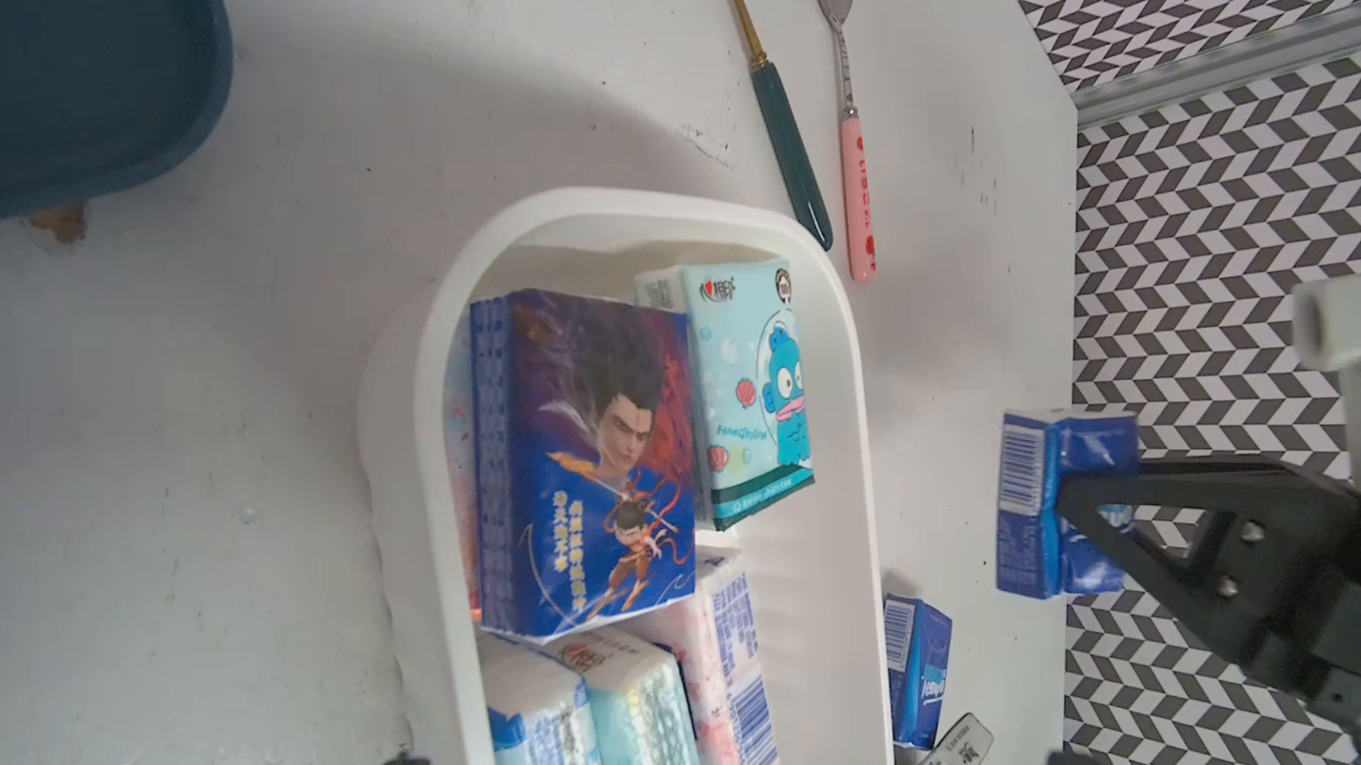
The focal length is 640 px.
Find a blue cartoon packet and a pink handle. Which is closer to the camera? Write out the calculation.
Blue cartoon packet: at (731, 295), depth ≈ 20.7 cm
Pink handle: at (858, 229), depth ≈ 35.5 cm
Comparison: 20.7 < 35.5
Closer to the camera: blue cartoon packet
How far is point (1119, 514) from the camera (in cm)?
27.2
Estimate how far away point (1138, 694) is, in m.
0.696
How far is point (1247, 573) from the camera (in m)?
0.234
